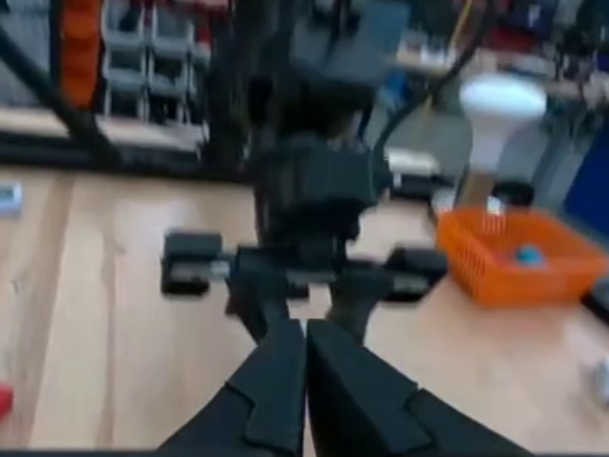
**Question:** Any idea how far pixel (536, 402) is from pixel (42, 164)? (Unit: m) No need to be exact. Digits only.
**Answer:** 0.54

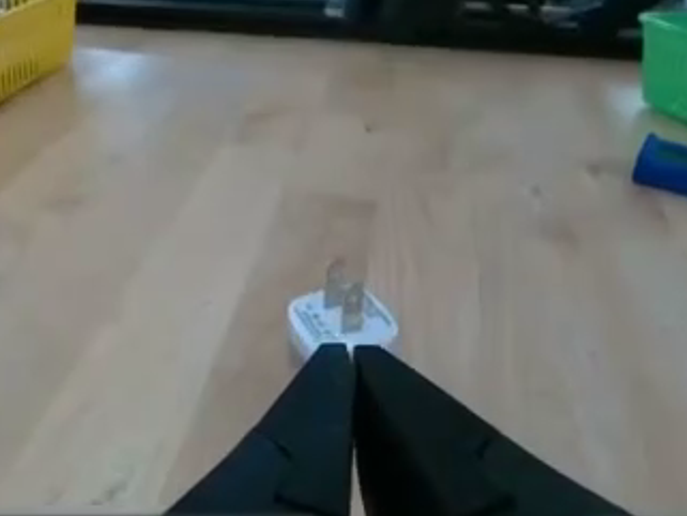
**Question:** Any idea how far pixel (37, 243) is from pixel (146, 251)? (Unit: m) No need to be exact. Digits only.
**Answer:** 0.05

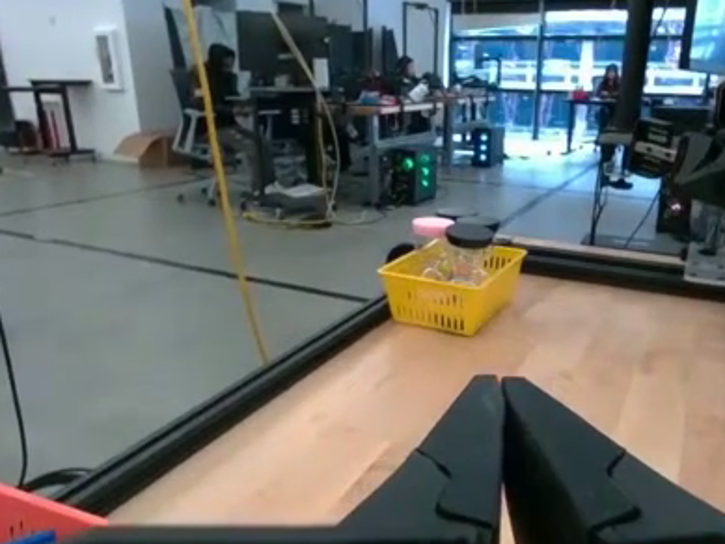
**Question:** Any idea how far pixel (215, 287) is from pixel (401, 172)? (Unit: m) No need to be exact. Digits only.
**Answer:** 2.12

